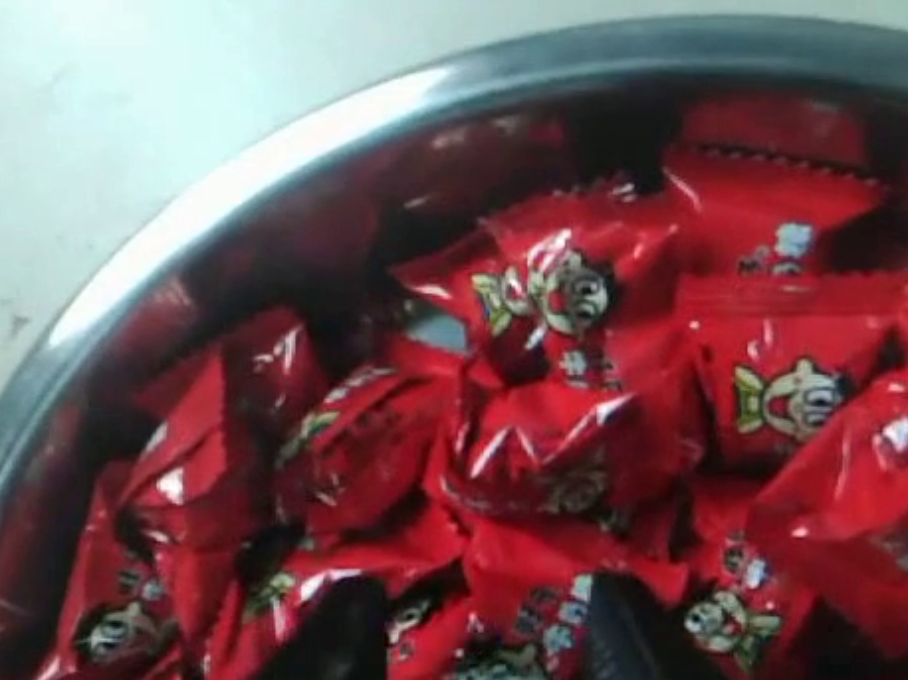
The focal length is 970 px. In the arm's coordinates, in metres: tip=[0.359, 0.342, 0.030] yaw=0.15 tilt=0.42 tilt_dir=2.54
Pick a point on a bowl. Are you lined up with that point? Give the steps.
Bowl: pixel (365, 183)
Spot straight below the gripper: (531, 597)
Error right in the image ≈ -0.026 m
Error up in the image ≈ 0.058 m
Image right, in the arm's axes = (cos(yaw), sin(yaw)) = (cos(0.15), sin(0.15)) = (0.989, 0.149)
Image up, in the arm's axes = (-sin(yaw), cos(yaw)) = (-0.149, 0.989)
Move = error right * image right + error up * image up = -0.026 * (0.989, 0.149) + 0.058 * (-0.149, 0.989) = (-0.034, 0.053) m
Goal = tip + move = (0.359, 0.342) + (-0.034, 0.053) = (0.325, 0.395) m
Length of the move = sqrt((-0.034)^2 + 0.053^2) = 0.063 m
Lined up (within 0.02 m)? 0.063 >= 0.02, so no
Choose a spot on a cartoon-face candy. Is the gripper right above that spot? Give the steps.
Cartoon-face candy: pixel (797, 401)
Spot straight below the gripper: (531, 597)
Error right in the image ≈ 0.036 m
Error up in the image ≈ 0.029 m
Image right, in the arm's axes = (cos(yaw), sin(yaw)) = (cos(0.15), sin(0.15)) = (0.989, 0.149)
Image up, in the arm's axes = (-sin(yaw), cos(yaw)) = (-0.149, 0.989)
Move = error right * image right + error up * image up = 0.036 * (0.989, 0.149) + 0.029 * (-0.149, 0.989) = (0.031, 0.034) m
Goal = tip + move = (0.359, 0.342) + (0.031, 0.034) = (0.390, 0.376) m
Length of the move = sqrt(0.031^2 + 0.034^2) = 0.046 m
Lined up (within 0.02 m)? 0.046 >= 0.02, so no
